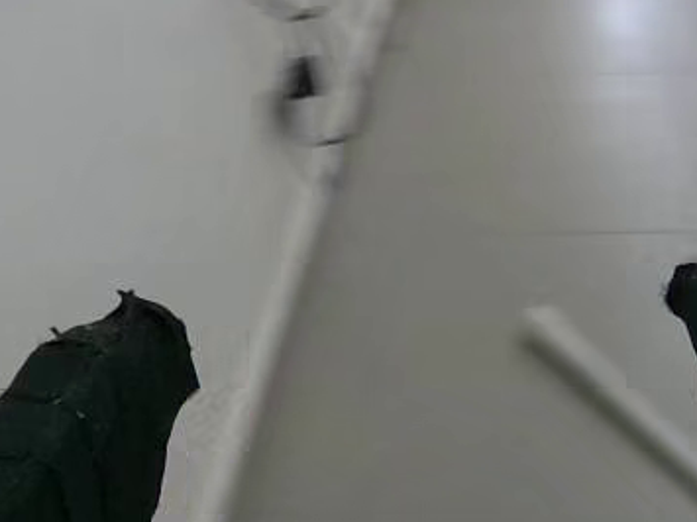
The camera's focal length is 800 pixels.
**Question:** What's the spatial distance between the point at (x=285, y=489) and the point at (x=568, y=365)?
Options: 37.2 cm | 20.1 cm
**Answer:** 37.2 cm

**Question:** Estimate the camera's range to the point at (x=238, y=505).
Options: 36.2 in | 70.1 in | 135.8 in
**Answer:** 36.2 in

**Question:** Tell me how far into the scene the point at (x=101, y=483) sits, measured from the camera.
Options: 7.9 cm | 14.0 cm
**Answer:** 7.9 cm

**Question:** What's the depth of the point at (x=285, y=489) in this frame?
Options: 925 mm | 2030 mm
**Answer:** 925 mm

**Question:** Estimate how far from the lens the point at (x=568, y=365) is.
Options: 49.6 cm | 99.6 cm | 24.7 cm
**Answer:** 99.6 cm

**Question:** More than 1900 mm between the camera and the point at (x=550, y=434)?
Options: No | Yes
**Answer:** No

